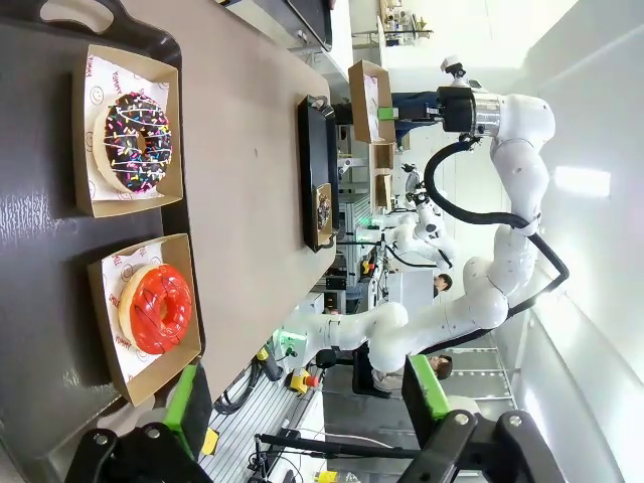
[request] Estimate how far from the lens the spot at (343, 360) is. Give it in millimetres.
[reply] I'd estimate 3525 mm.
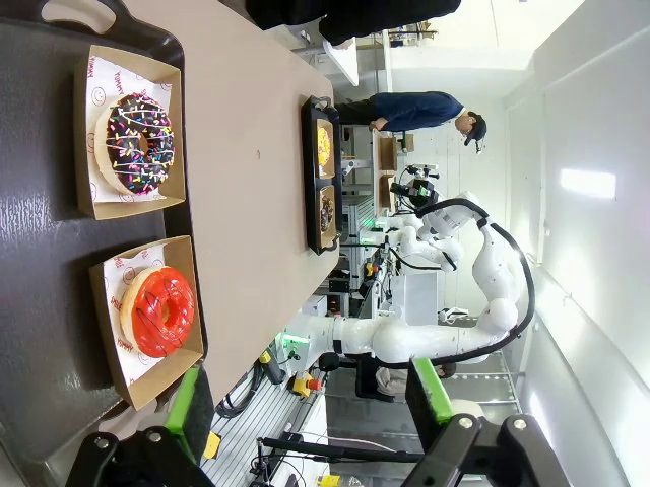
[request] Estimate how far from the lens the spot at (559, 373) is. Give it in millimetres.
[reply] I'd estimate 2665 mm.
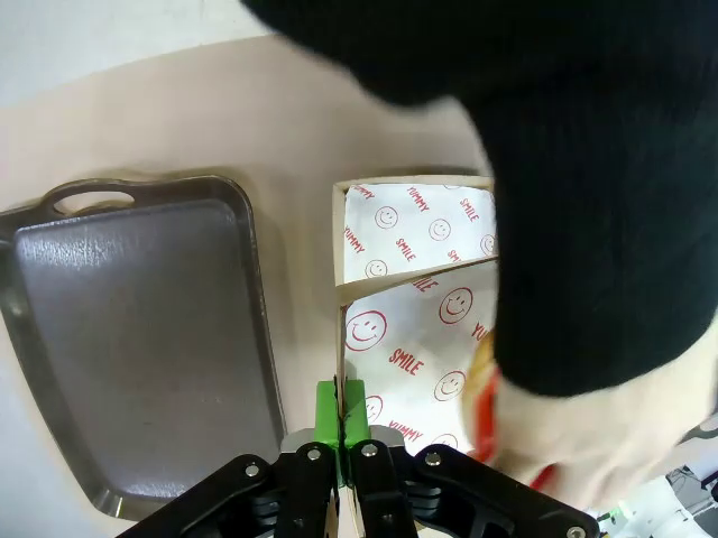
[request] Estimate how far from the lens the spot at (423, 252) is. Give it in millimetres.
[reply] I'd estimate 329 mm.
